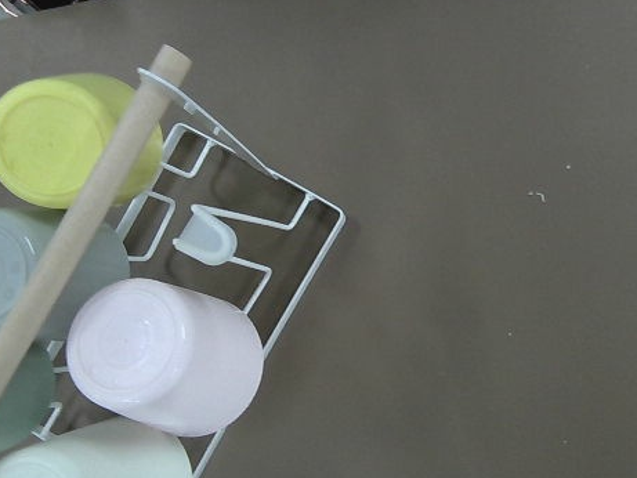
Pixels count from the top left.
the depth at point (366, 49)? Reply in plain English. Looks like 0.443 m.
In terms of distance to the camera, which is greater: point (386, 230) or point (173, 355)? Reply in plain English. I'd go with point (386, 230).
How far from the camera would you say point (275, 86) is? Reply in plain English. 0.450 m or so.
Please estimate how far point (275, 86) lies from point (366, 49). Reply in plain English. Best guess: 0.067 m.
Which lies at a shorter distance from the camera: point (563, 475) or point (257, 11)? Reply in plain English. Point (563, 475) sits closer.
Distance from point (563, 475) to point (429, 67)? Reply in plain English. approx 0.280 m
